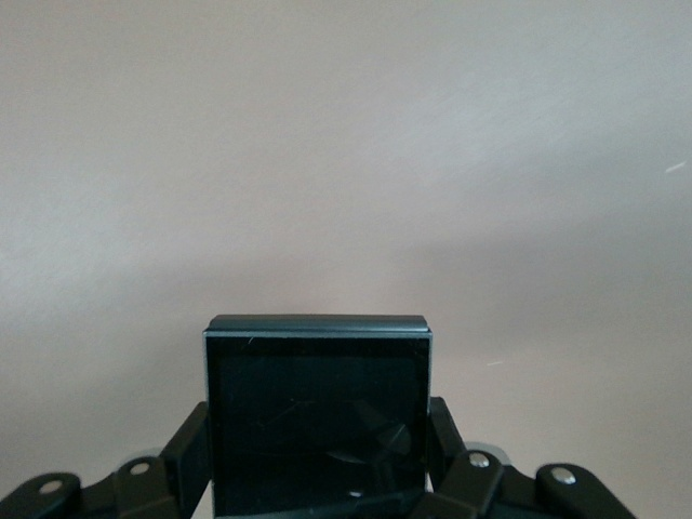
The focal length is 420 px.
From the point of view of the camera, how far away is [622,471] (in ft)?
1.15

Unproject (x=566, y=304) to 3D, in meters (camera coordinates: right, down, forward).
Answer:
(0.172, 0.034, 0.329)

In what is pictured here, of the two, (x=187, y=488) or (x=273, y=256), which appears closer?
(x=187, y=488)

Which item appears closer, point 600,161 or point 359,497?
point 359,497

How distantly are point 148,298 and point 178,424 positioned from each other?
0.330 feet

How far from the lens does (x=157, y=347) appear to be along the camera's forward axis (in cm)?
31.3

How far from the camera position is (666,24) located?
0.30m

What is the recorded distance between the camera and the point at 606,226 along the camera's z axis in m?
0.32

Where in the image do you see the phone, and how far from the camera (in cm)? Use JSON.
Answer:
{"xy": [317, 416], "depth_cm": 13.5}

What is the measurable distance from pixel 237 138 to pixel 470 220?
0.18 metres

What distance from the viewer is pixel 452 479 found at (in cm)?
10.2

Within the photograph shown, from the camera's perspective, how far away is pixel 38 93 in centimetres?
28.6

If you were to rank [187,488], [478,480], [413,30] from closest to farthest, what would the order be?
[478,480] → [187,488] → [413,30]

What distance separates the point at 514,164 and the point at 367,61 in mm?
132

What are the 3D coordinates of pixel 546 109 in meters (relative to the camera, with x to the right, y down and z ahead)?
(0.147, -0.113, 0.309)

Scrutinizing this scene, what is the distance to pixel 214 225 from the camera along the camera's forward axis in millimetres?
304

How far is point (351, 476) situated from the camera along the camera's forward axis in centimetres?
13.7

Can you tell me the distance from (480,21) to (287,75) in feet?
0.47
